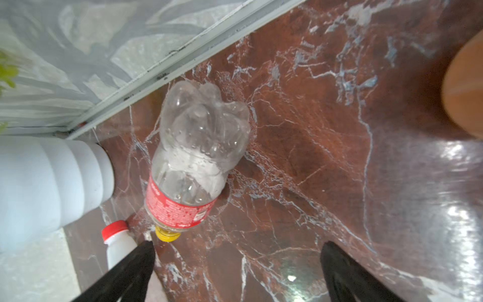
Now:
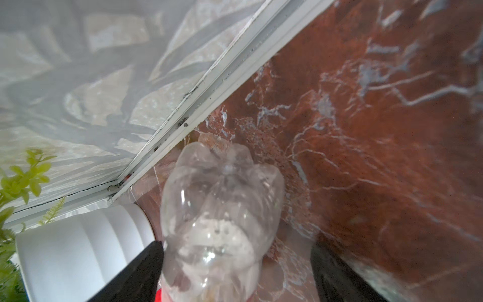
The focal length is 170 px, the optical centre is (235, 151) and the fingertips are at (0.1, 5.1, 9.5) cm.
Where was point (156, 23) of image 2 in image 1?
out of view
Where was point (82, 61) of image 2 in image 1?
out of view
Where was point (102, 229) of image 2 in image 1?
[63, 154]
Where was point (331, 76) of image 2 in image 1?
[281, 54]
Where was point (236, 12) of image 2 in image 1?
out of view
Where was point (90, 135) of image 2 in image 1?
[66, 58]
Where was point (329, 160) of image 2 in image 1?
[272, 107]
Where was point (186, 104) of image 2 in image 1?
[169, 61]
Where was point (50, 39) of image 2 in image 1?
out of view
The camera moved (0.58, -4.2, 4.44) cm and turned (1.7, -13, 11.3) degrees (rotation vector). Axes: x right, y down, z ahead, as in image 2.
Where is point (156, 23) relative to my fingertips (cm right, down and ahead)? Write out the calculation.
Match in image 1: out of view, so can't triangulate
Estimated depth ≈ 11.0 cm
Right of the camera ≈ -5.2 cm
Down from the camera ≈ -7.8 cm
From the fingertips = (right, down, depth) - fingertips = (-5.2, -7.8, 11.0) - (0.1, 5.1, 9.5) = (-5.3, -12.9, 1.5) cm
Would the fingertips close on that exact spot? no
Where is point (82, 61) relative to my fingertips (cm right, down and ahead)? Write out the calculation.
Match in image 1: out of view, so can't triangulate
Estimated depth ≈ 11.1 cm
Right of the camera ≈ -10.1 cm
Down from the camera ≈ -5.5 cm
From the fingertips = (right, down, depth) - fingertips = (-10.1, -5.5, 11.1) - (0.1, 5.1, 9.5) = (-10.2, -10.6, 1.6) cm
Would the fingertips close on that exact spot? no
